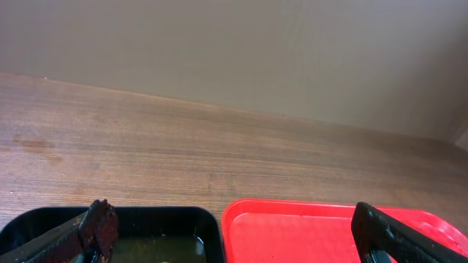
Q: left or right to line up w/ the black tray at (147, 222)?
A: Left.
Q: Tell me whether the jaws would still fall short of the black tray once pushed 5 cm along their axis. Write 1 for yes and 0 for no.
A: 1
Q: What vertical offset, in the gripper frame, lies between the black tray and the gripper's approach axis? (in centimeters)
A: Down by 12.7 cm.
